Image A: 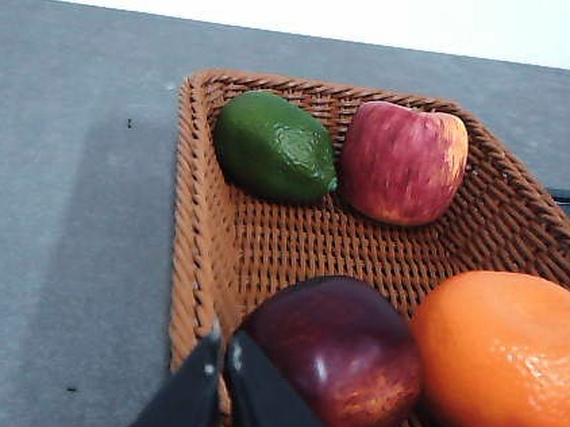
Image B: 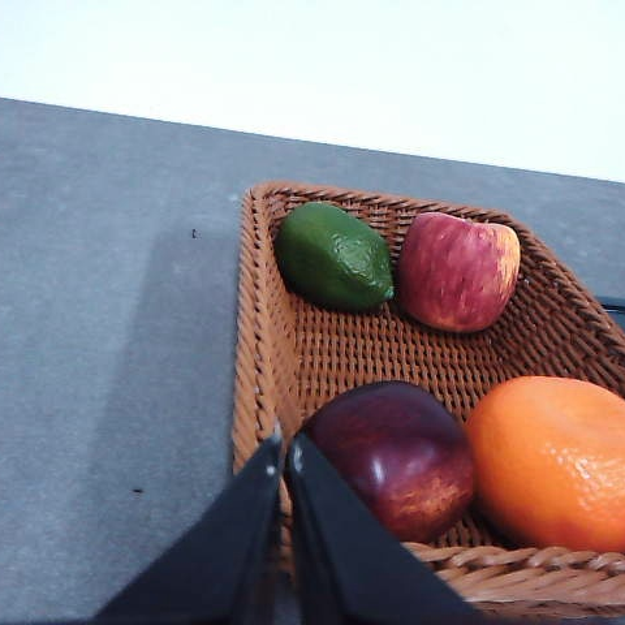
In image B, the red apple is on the right.
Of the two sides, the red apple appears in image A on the right.
